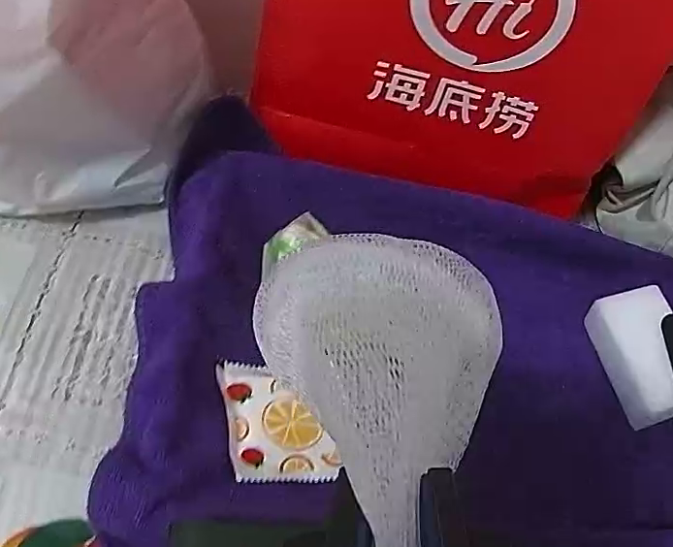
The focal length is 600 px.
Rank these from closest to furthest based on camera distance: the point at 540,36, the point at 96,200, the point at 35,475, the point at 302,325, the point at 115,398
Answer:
1. the point at 302,325
2. the point at 35,475
3. the point at 115,398
4. the point at 540,36
5. the point at 96,200

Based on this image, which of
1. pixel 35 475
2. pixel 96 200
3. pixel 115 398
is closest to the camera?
pixel 35 475

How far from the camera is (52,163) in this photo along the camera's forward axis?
0.280 metres

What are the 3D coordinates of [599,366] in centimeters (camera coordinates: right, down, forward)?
(16.2, 5.5, 33.9)

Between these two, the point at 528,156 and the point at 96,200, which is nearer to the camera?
the point at 96,200

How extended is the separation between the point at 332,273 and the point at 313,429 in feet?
0.468

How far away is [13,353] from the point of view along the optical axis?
0.265 m

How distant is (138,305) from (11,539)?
0.397 feet

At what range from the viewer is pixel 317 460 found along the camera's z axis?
0.257m

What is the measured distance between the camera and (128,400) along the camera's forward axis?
23.8cm

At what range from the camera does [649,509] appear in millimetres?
280

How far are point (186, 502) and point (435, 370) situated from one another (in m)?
0.130

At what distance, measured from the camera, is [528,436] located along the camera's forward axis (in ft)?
0.973

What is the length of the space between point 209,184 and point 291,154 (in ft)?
0.220

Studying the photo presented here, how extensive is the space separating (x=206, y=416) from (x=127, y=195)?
0.467 ft

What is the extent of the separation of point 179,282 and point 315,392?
164mm

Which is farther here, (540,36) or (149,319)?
(540,36)

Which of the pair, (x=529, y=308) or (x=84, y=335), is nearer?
(x=84, y=335)

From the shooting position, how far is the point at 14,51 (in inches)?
8.23

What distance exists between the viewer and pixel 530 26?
0.284 meters

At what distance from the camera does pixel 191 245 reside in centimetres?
28.9

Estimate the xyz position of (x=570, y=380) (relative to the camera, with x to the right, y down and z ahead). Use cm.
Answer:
(13.7, 6.2, 32.7)

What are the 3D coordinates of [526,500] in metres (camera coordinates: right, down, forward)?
(0.094, 0.113, 0.272)
